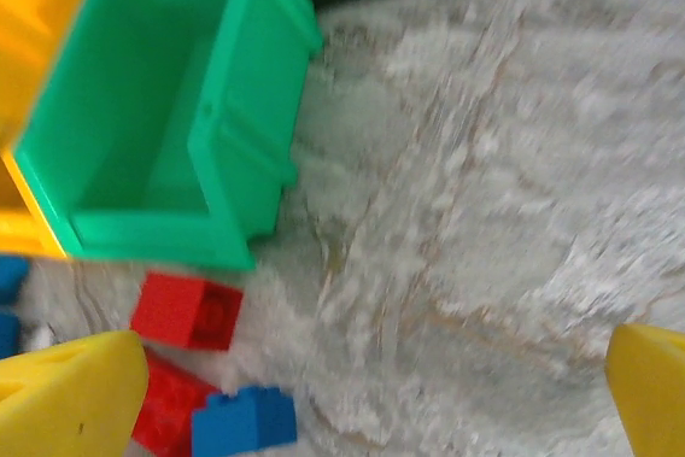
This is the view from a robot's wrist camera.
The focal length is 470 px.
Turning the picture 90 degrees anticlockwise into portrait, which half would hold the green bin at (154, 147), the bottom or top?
Bottom.
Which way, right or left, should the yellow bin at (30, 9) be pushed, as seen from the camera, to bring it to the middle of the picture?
Right.
